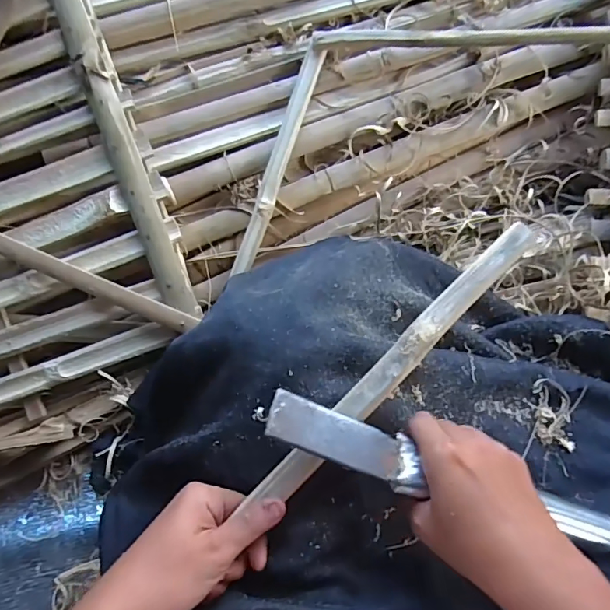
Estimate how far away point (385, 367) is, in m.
0.34
